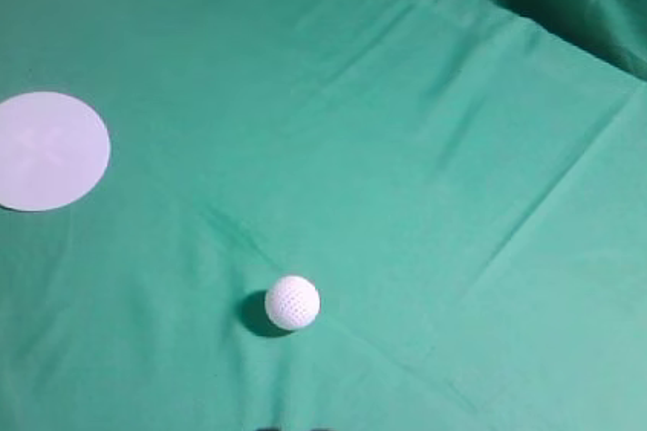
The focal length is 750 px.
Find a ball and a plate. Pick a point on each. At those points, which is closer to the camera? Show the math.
Ball: pixel (292, 303), depth ≈ 54.3 cm
Plate: pixel (40, 150), depth ≈ 66.1 cm
Compare the depths: 54.3 < 66.1
Closer: ball
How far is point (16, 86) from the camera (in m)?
0.718
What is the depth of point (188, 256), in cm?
61.1
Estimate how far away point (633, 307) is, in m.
0.568
